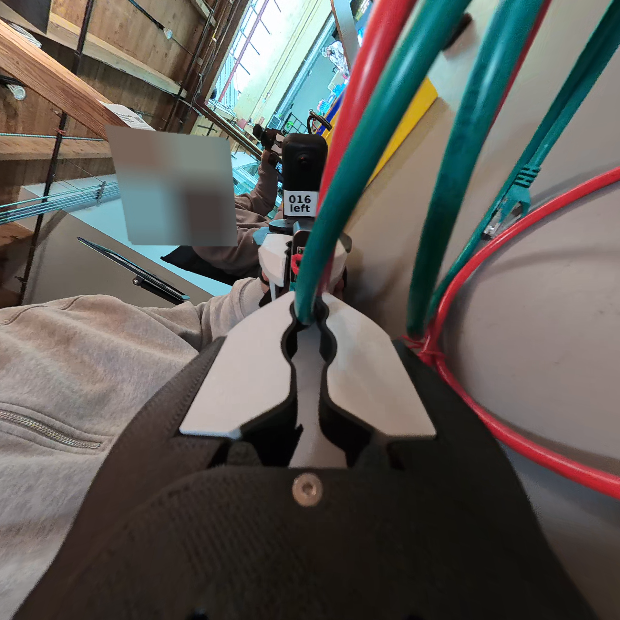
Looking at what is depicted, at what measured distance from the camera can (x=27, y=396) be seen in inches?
9.56

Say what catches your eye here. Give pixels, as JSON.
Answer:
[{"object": "green ethernet cord", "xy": [362, 161]}]

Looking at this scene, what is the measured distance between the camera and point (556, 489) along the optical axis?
0.288ft

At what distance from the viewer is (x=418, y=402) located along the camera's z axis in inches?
2.89

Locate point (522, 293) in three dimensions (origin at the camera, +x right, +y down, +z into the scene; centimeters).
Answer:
(10.8, -0.8, 13.2)

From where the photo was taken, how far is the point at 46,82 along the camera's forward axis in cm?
145.3

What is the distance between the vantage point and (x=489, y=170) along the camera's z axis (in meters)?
0.205

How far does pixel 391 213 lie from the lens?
317mm

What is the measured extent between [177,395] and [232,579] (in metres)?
0.045

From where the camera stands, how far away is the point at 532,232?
0.146m

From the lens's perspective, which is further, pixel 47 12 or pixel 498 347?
pixel 47 12

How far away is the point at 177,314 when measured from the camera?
0.429 metres

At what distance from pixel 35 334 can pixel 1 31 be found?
2.230 meters

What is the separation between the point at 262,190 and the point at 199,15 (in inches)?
227.17

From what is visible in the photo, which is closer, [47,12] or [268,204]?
[268,204]

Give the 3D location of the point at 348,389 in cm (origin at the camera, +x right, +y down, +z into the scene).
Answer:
(1.1, 2.3, 7.7)

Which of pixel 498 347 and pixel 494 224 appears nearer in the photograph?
pixel 498 347

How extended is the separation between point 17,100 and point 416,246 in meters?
4.521
